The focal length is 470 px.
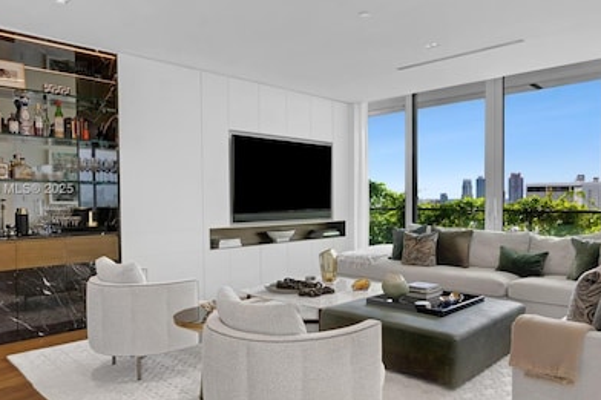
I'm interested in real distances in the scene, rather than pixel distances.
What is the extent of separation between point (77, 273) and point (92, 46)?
213 cm

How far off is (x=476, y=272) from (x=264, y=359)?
3329 mm

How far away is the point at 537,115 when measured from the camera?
5.76m

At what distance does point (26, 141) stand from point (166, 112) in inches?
49.6

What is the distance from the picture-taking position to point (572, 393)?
6.89 ft

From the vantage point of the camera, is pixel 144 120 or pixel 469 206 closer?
pixel 144 120

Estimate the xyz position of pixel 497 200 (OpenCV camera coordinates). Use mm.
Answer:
(2681, 1, 6092)

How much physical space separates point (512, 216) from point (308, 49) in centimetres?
348

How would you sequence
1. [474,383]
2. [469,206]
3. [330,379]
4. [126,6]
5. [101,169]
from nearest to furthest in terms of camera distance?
[330,379], [474,383], [126,6], [101,169], [469,206]

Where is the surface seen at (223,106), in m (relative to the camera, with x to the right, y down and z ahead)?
(-0.87, -1.11, 5.75)

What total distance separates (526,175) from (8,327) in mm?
5742

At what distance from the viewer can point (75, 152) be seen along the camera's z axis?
4964mm

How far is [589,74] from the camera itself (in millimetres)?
5272

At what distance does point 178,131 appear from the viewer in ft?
17.6

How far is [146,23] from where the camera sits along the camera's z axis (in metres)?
4.07

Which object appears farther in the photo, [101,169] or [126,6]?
[101,169]

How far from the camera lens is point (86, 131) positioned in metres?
5.00

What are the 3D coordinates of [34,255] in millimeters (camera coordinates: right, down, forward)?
(-2288, 479, 4552)

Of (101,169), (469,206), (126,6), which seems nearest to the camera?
(126,6)

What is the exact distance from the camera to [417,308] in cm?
335

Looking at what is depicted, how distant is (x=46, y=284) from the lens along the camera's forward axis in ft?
15.2

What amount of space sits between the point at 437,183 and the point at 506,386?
14.0ft

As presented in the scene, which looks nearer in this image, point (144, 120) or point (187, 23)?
point (187, 23)
